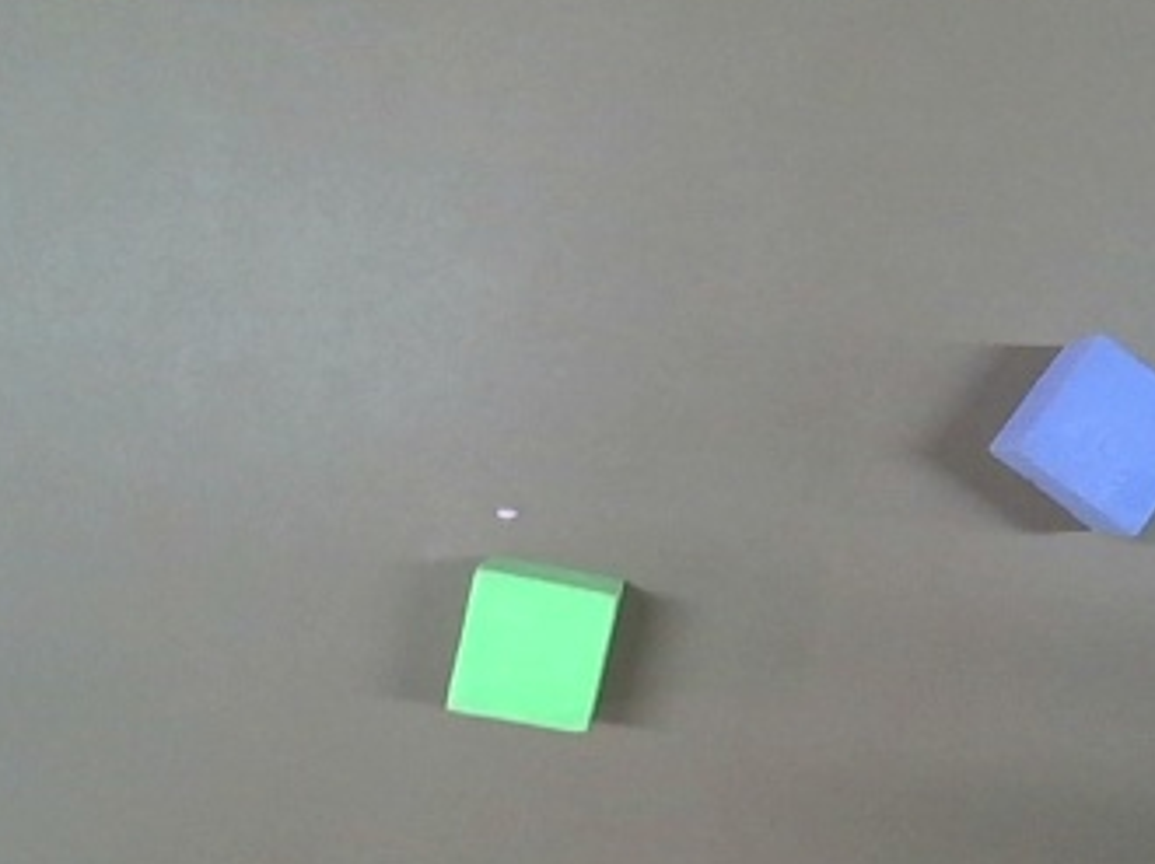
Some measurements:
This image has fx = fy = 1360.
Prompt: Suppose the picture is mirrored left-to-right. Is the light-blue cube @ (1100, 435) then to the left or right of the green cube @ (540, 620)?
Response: left

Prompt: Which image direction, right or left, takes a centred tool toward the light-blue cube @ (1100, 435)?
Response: right

